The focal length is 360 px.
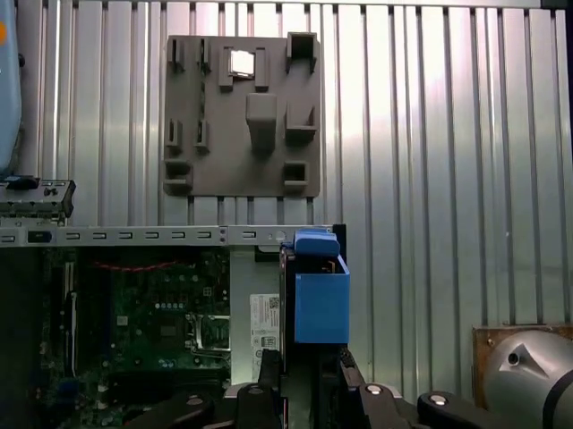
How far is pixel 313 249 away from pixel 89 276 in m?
0.354

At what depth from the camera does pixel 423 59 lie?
494 mm

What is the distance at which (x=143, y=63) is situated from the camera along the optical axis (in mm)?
475

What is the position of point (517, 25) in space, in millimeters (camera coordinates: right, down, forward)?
(332, -278, 503)

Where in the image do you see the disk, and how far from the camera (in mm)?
[321, 296], 125 mm

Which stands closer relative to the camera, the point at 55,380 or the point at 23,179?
the point at 23,179

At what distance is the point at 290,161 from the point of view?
0.432 meters

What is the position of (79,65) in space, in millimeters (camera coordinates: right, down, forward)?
(-279, -206, 471)

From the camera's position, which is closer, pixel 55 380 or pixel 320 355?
pixel 320 355

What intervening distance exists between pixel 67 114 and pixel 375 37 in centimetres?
43.3

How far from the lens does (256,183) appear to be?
0.468 metres

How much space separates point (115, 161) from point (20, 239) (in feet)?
0.651

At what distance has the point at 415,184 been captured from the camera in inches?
19.00

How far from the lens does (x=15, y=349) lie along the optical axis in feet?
1.293

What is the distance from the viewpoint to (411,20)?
0.497 meters

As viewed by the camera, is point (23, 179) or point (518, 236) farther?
point (518, 236)

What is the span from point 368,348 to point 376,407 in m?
0.397

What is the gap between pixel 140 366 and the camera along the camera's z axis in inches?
17.31
